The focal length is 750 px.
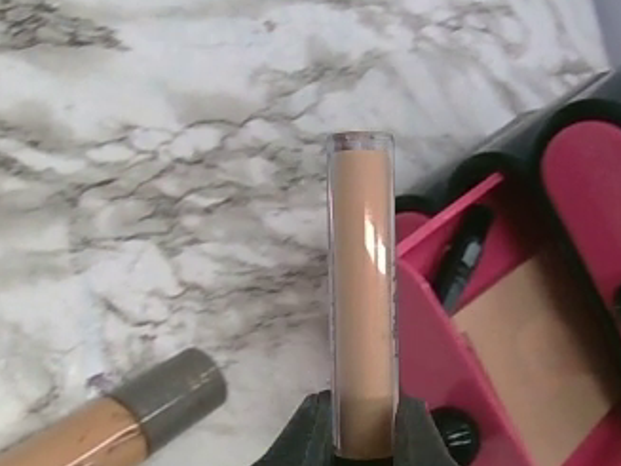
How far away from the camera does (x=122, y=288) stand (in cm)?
34.7

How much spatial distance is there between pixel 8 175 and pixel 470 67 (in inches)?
15.04

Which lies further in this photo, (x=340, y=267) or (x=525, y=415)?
(x=525, y=415)

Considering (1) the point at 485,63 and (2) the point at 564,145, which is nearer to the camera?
(2) the point at 564,145

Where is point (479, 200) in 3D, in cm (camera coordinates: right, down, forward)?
(9.0, -1.7, 39.2)

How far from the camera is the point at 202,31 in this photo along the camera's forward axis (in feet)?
1.419

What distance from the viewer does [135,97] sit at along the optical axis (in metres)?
0.389

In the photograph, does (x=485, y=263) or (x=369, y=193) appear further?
(x=485, y=263)

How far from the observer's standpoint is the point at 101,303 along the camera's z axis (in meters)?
0.338

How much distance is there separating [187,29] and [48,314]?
0.597ft

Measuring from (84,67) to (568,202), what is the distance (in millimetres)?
240

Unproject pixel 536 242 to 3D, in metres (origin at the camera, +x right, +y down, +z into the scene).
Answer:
(0.129, 0.005, 0.416)

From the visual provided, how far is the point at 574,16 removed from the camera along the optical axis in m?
0.766

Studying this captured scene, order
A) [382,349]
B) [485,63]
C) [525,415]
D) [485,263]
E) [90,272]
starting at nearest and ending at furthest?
1. [382,349]
2. [90,272]
3. [525,415]
4. [485,263]
5. [485,63]

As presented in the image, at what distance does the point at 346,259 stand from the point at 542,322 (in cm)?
28.1

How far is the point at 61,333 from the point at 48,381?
0.021 m

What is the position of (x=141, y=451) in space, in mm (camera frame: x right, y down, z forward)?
(-66, 86, 295)

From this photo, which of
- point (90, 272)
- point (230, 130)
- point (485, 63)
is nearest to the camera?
point (90, 272)

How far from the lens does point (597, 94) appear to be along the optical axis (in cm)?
34.1

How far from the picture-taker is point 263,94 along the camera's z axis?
17.52 inches

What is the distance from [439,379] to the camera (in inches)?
12.87

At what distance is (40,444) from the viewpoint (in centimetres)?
27.6

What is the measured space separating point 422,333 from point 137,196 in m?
0.151
